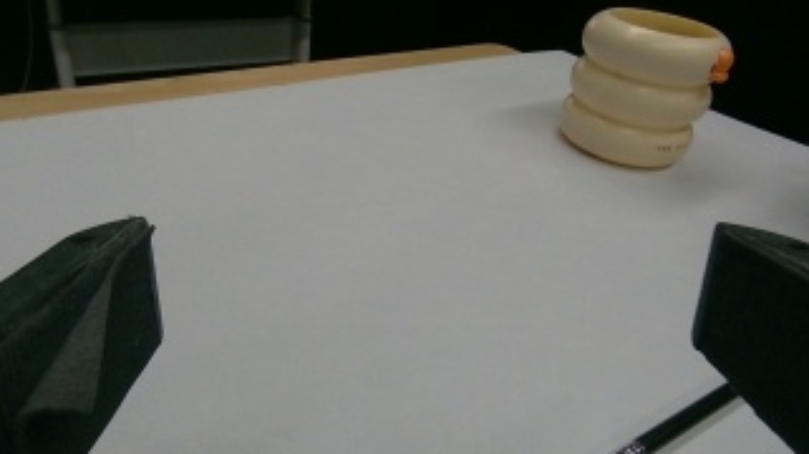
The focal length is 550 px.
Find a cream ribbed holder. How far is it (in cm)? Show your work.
Position in the image: (654, 61)
Endpoints: (572, 68), (706, 106)
Apparent size = sqrt((706 - 572)**2 + (106 - 68)**2) = 139 px
Actual size ~ 9.6 cm
Distance = focal length * actual size / apparent size = 550 * 9.6 / 139 = 38.0 cm
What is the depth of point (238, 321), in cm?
24.0
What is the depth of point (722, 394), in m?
0.236
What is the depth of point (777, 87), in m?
0.791
